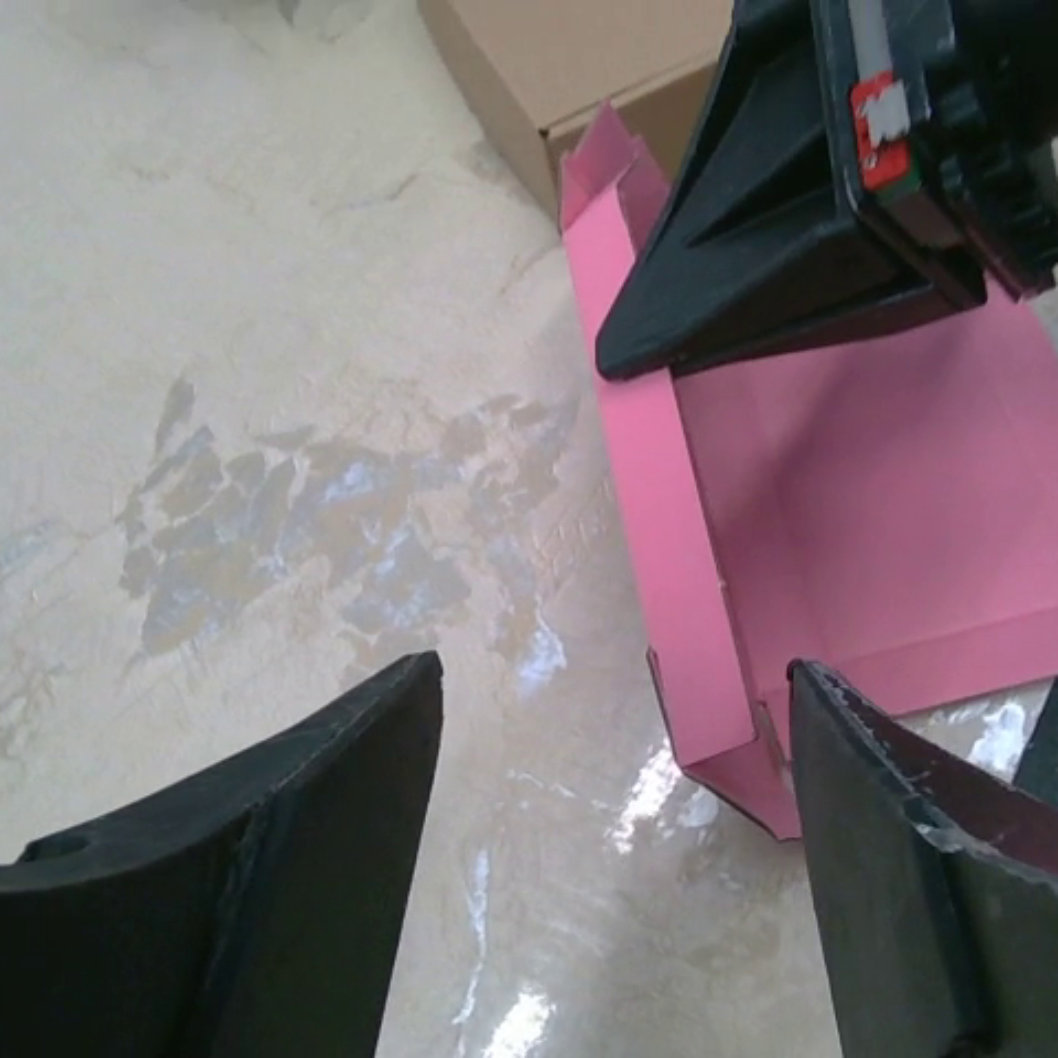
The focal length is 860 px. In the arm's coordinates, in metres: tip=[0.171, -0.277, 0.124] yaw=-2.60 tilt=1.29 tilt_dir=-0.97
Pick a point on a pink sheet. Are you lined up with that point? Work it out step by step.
Pink sheet: pixel (902, 512)
Spot straight below the gripper: (701, 788)
Gap right in the picture: about 0.067 m
Gap up in the picture: about 0.084 m
Picture right, in the arm's axes = (cos(yaw), sin(yaw)) = (cos(-2.60), sin(-2.60)) = (-0.857, -0.516)
Picture up, in the arm's axes = (-sin(yaw), cos(yaw)) = (0.516, -0.857)
Move = gap right * picture right + gap up * picture up = 0.067 * (-0.857, -0.516) + 0.084 * (0.516, -0.857) = (-0.014, -0.107) m
Goal = tip + move = (0.171, -0.277) + (-0.014, -0.107) = (0.157, -0.384) m
Length of the move = sqrt((-0.014)^2 + (-0.107)^2) = 0.108 m
Lined up (within 0.02 m)? 0.108 >= 0.02, so no
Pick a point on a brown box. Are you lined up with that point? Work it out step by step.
Brown box: pixel (536, 65)
Spot straight below the gripper: (701, 788)
Gap right in the picture: about -0.047 m
Gap up in the picture: about 0.248 m
Picture right, in the arm's axes = (cos(yaw), sin(yaw)) = (cos(-2.60), sin(-2.60)) = (-0.857, -0.516)
Picture up, in the arm's axes = (-sin(yaw), cos(yaw)) = (0.516, -0.857)
Move = gap right * picture right + gap up * picture up = -0.047 * (-0.857, -0.516) + 0.248 * (0.516, -0.857) = (0.168, -0.188) m
Goal = tip + move = (0.171, -0.277) + (0.168, -0.188) = (0.339, -0.465) m
Length of the move = sqrt(0.168^2 + (-0.188)^2) = 0.252 m
Lined up (within 0.02 m)? 0.252 >= 0.02, so no
